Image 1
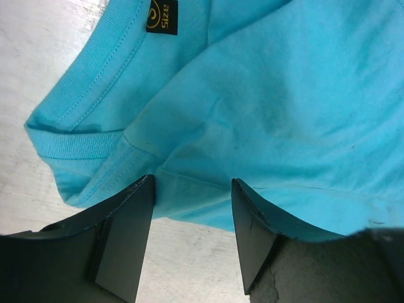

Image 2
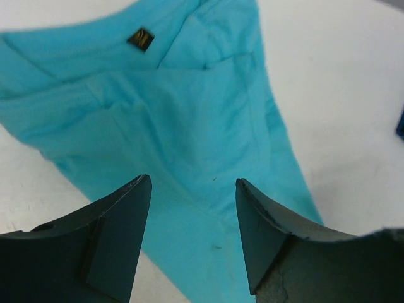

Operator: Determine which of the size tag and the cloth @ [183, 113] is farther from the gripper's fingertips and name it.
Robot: The size tag
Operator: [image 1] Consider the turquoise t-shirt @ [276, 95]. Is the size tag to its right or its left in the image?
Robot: Left
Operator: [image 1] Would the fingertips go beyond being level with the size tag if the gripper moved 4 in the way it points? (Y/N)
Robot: Y
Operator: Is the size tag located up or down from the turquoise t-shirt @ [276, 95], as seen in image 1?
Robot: Up
